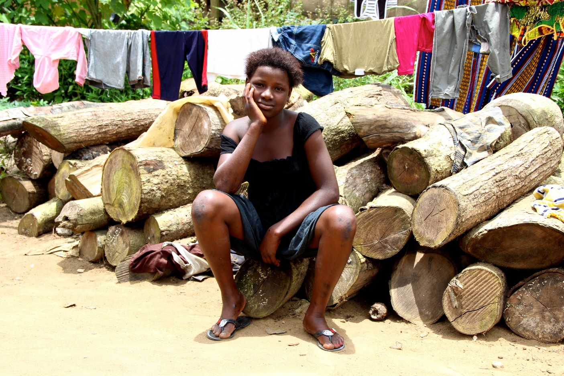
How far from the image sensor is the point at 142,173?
13.0ft

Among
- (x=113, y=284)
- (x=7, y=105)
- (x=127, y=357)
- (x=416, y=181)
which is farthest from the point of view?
(x=7, y=105)

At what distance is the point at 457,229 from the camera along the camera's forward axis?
9.28 ft

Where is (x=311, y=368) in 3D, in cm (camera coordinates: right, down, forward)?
(14, 88, 229)

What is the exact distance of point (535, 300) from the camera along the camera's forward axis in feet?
9.11

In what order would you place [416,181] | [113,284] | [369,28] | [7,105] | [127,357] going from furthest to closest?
[7,105]
[369,28]
[113,284]
[416,181]
[127,357]

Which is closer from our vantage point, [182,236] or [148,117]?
[182,236]

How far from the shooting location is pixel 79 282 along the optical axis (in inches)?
157

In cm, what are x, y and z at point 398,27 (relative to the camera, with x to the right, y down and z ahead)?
(116, -159, 466)

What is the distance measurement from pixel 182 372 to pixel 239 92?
13.2 ft

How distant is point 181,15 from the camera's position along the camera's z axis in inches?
351

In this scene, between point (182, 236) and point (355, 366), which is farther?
point (182, 236)

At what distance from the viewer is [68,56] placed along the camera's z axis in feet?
18.1

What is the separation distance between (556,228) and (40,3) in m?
7.72

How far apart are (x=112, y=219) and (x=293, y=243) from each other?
98.2 inches

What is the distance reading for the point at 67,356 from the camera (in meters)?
2.30

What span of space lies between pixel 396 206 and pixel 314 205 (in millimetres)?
712

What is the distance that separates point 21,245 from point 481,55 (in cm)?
514

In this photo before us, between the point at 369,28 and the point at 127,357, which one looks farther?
the point at 369,28

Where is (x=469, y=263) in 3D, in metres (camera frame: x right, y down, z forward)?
(1.23, 0.50, 3.09)

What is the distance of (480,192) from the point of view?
9.62ft

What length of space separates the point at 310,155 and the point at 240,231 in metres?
0.61

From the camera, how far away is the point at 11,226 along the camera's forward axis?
5445 millimetres
